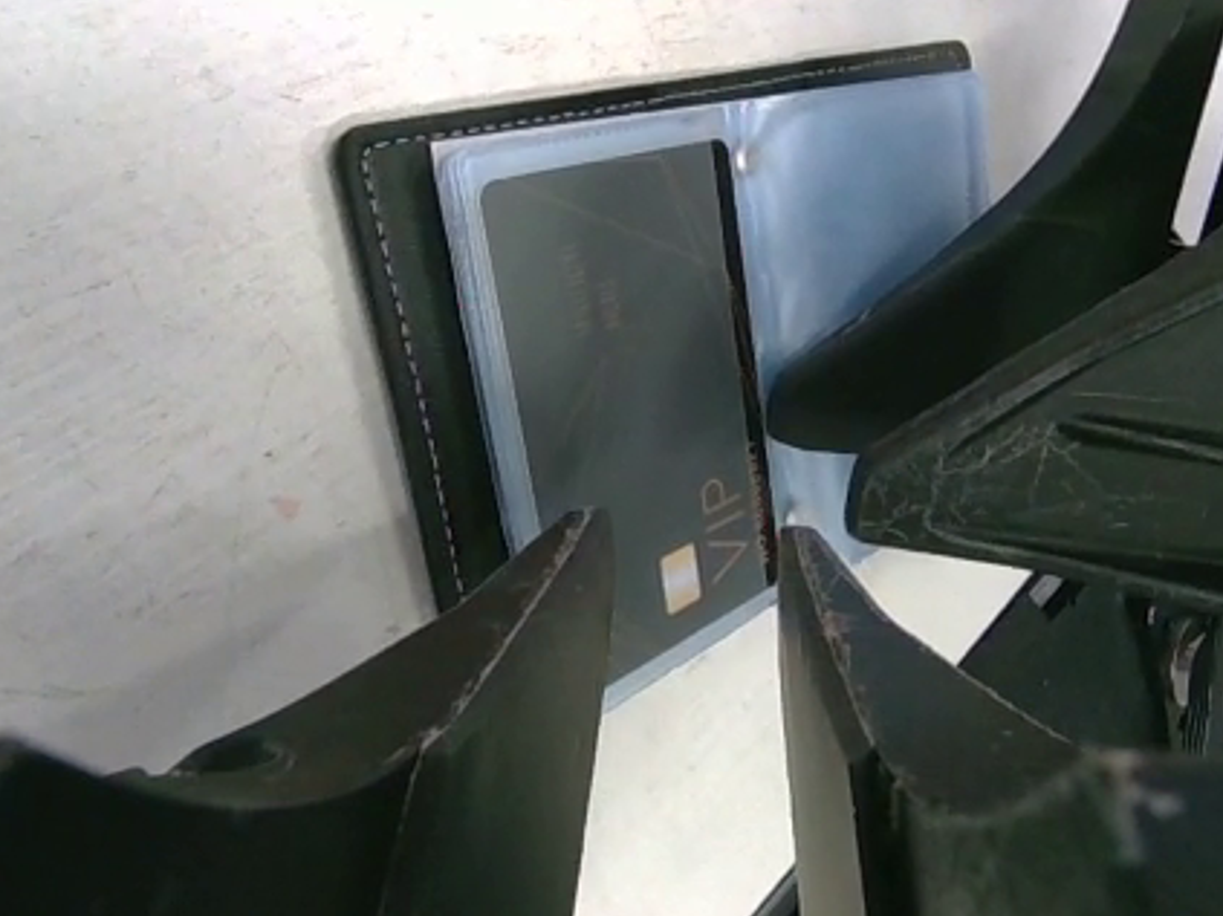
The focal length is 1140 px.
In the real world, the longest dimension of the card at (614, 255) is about 8.5 centimetres.
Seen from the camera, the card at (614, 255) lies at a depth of 18.5 centimetres.
